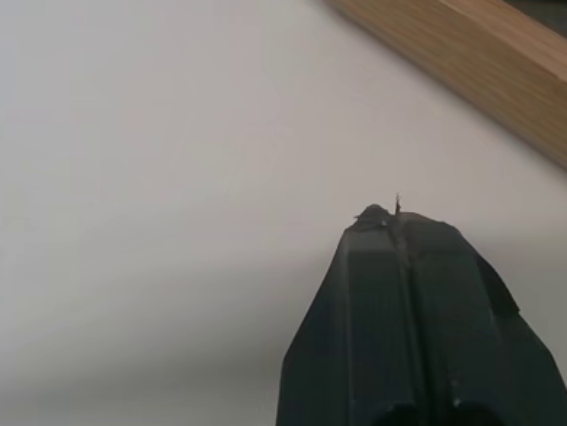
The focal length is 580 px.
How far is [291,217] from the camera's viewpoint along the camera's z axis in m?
0.114

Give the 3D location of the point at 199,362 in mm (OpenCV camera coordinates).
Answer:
(-14, 25, 100)

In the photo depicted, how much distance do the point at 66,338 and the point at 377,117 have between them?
7.4cm

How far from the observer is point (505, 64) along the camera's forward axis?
0.364ft

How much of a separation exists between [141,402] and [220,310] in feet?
0.063

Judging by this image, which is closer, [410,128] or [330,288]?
[330,288]

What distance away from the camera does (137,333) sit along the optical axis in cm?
10.3

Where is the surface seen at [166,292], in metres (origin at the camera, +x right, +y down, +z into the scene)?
(-0.021, 0.014, 0.107)

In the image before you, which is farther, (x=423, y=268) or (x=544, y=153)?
(x=544, y=153)

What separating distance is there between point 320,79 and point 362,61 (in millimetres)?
11

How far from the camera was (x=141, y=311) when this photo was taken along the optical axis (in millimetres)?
105

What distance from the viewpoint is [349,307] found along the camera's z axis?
0.067 m

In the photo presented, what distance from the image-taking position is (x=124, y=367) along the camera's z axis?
101mm

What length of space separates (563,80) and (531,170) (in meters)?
0.020

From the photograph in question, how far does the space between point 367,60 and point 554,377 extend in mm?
90

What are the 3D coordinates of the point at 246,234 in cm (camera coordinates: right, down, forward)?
(-0.7, 0.4, 11.2)

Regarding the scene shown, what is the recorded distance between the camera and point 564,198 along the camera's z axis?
112mm

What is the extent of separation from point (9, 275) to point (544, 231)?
0.102 meters

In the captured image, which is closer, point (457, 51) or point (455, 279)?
point (455, 279)

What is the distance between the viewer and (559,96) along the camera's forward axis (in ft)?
0.348

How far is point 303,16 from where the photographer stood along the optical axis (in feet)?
0.459
